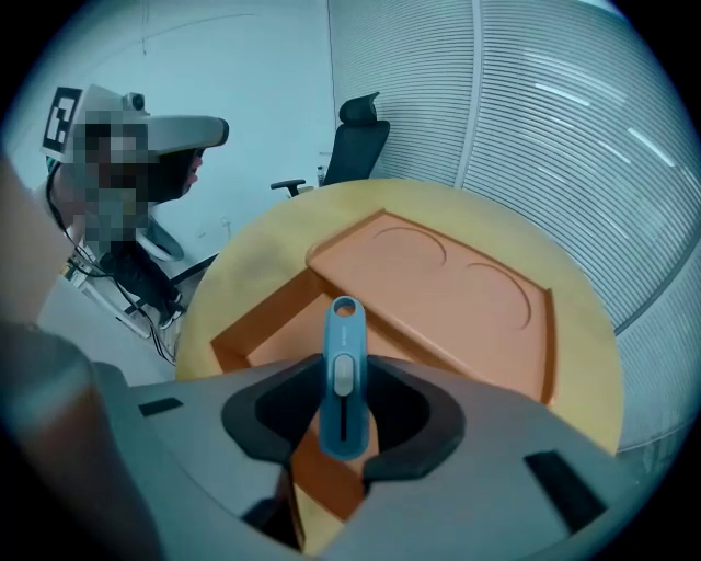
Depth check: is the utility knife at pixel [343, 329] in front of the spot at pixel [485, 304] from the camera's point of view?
Yes
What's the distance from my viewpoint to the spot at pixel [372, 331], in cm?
16.2 centimetres
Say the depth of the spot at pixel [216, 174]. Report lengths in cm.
101.1 centimetres
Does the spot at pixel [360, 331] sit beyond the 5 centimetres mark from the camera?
Yes
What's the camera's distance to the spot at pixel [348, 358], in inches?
3.8 inches
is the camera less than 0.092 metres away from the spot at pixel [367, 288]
No
